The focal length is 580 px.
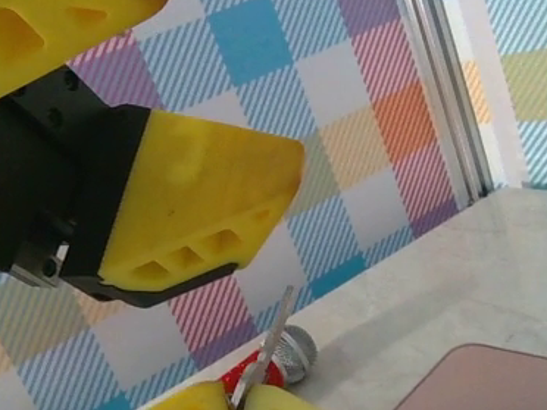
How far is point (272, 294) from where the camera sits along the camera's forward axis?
71.8 cm

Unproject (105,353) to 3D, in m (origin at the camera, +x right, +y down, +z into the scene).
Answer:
(-0.186, 0.164, 0.624)

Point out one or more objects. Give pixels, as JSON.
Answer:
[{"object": "key", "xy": [268, 343]}]

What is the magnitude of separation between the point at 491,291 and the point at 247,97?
1.104 ft

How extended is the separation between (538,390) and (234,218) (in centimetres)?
22.3

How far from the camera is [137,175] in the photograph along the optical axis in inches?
6.66

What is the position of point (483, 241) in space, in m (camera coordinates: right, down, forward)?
(0.228, 0.040, 0.651)

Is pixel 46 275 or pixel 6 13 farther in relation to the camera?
pixel 46 275

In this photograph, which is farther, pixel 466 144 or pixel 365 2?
pixel 466 144

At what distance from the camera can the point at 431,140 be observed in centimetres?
81.7

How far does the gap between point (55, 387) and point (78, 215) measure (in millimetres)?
502

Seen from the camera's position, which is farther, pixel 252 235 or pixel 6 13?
pixel 252 235

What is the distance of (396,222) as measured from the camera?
31.52 inches

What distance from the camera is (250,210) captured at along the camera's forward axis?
145 mm

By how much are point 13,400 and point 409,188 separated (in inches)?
21.89

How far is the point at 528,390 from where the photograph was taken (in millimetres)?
298

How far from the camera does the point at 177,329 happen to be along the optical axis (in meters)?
0.662

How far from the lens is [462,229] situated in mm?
697
